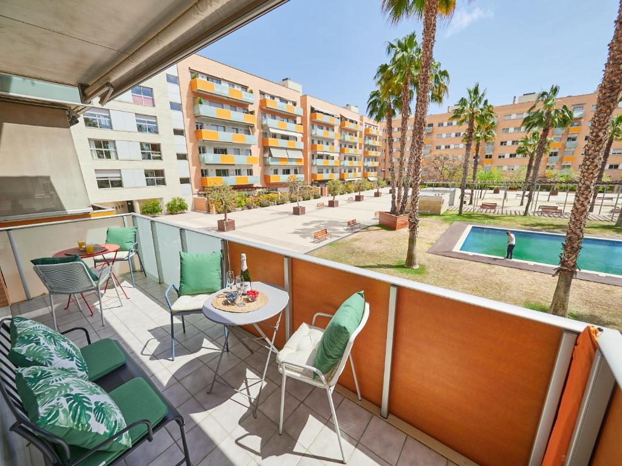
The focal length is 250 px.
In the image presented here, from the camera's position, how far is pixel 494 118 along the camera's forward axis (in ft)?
79.4

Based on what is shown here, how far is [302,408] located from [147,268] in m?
5.50

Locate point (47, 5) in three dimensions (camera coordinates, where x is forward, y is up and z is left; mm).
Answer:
(2498, 2300, 2662)

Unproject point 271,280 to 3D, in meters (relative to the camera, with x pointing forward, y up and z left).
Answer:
(3.66, -0.70, 0.58)

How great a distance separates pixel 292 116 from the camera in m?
34.2

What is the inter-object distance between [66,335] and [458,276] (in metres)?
10.8

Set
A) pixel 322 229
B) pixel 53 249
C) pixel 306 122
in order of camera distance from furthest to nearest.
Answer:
1. pixel 306 122
2. pixel 322 229
3. pixel 53 249

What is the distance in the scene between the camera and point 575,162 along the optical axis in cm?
3981

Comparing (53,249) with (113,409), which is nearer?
(113,409)

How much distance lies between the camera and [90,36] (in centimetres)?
312

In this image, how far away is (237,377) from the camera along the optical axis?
3.20 meters

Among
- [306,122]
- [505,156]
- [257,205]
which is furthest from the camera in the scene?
[505,156]

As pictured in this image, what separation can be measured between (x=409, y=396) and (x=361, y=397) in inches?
23.8

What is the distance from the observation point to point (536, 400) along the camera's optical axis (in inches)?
74.1

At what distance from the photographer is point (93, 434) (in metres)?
1.48

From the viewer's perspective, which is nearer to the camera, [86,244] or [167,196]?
[86,244]

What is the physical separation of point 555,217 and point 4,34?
28.3m

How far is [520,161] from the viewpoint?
141ft

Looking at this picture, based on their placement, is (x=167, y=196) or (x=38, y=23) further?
(x=167, y=196)

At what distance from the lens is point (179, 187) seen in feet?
76.7

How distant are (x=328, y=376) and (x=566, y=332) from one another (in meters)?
1.78

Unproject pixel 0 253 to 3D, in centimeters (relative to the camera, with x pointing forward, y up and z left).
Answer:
(481, -40, 602)

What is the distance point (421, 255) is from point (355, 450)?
10.4 m
